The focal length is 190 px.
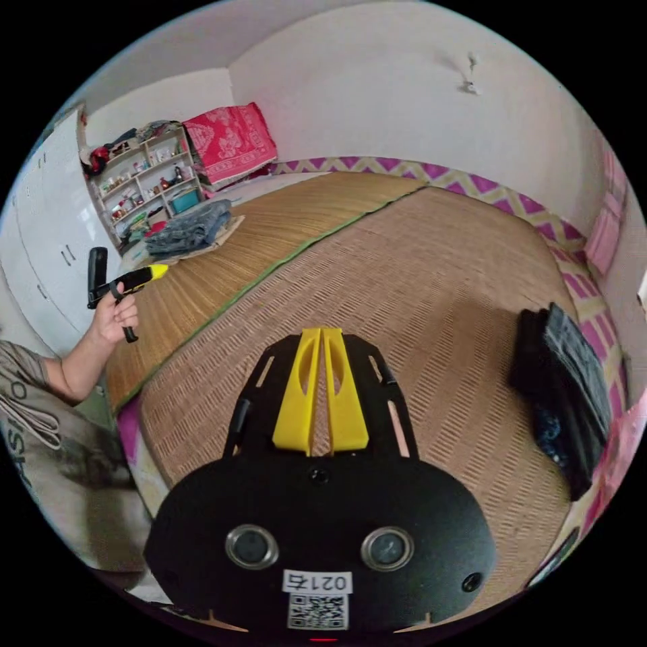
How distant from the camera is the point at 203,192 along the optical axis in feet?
7.259

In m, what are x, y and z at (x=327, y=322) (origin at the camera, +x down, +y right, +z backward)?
(-0.015, 0.014, -0.512)

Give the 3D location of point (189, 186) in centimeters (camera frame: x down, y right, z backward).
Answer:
(-229.3, -215.3, -209.9)

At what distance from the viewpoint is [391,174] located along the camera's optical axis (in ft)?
5.737

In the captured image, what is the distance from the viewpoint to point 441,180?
57.63 inches

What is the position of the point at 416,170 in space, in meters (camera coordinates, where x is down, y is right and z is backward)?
(-1.786, 1.073, -1.558)

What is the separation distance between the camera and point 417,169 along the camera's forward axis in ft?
5.042

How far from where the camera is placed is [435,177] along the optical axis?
1.485m

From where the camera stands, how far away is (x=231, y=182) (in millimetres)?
2247

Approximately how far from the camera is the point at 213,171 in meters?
1.945

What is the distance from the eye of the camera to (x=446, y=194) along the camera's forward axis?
1.356m

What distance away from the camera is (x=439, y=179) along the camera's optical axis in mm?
1474
